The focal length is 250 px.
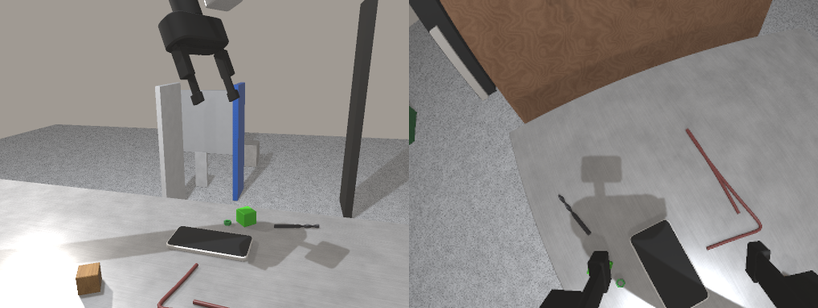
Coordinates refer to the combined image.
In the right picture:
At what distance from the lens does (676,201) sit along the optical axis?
37.6 centimetres

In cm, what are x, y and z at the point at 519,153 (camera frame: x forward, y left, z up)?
(45.3, 18.2, 0.3)

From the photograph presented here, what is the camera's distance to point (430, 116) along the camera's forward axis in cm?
172.8

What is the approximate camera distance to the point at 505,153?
144.1 cm

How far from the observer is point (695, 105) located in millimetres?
446

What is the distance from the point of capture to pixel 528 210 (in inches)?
49.96

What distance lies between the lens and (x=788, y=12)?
1795mm

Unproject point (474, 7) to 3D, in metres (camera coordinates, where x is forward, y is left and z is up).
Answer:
(0.362, 0.271, 0.272)

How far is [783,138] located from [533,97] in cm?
60.2

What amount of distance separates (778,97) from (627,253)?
1.434 ft

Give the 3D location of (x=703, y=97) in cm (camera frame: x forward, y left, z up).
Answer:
(45.2, -17.3, 11.3)

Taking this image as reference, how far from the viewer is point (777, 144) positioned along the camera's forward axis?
0.39 metres

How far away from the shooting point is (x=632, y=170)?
1.338 feet

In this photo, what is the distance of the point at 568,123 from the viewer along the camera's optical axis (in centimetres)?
46.4
